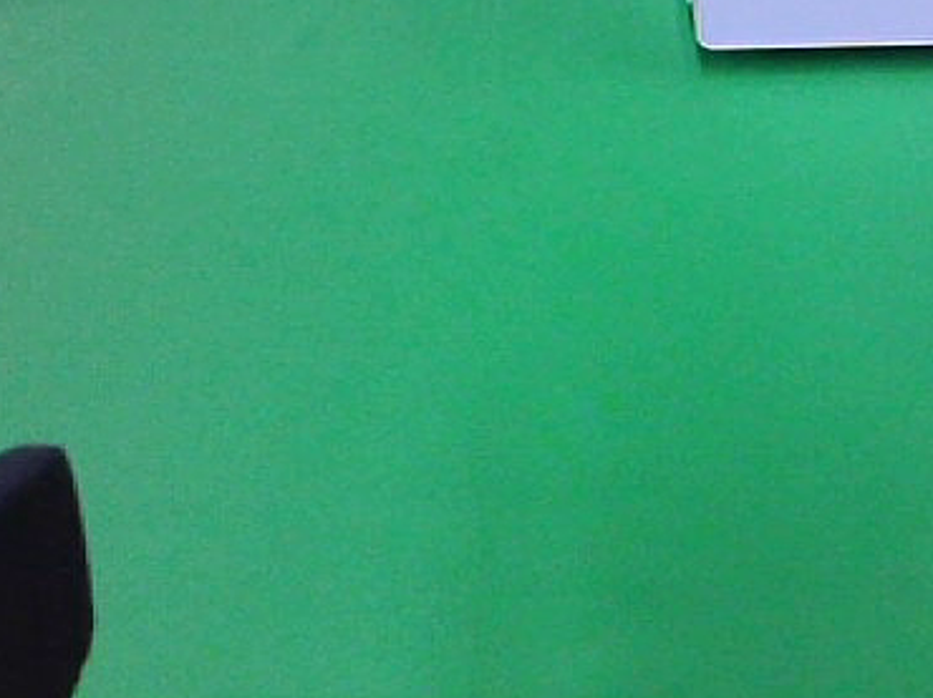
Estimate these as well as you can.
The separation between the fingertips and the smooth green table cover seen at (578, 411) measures 32 cm.
